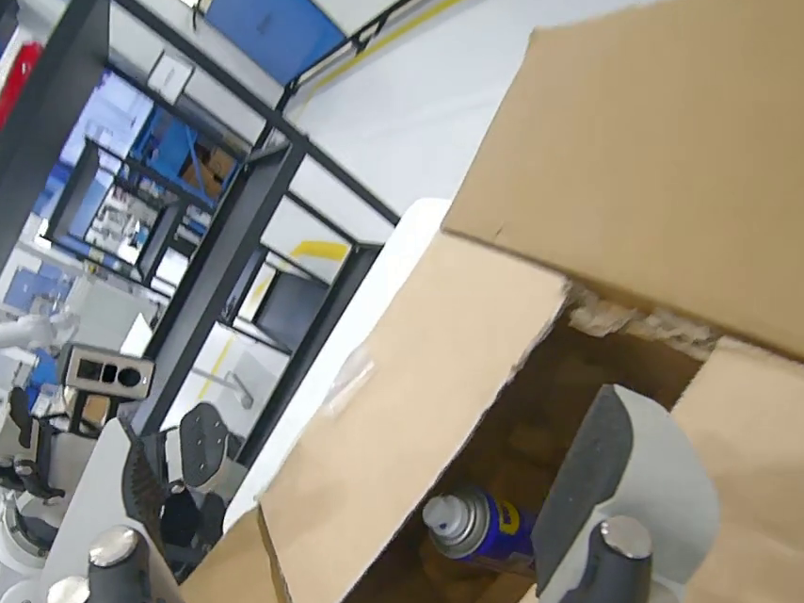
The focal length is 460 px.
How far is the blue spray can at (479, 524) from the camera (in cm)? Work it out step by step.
Actual size ≈ 3.9 cm
Opposite edges: (472, 563), (486, 493)
Size in pixels = √((486 − 472)² + (563 − 493)²) = 71 px
Depth = focal length × actual size / size in pixels = 460 × 3.9 / 71 = 25.3 cm
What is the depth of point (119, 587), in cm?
7.0
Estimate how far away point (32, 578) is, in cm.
35.3
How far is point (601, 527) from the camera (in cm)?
7.2
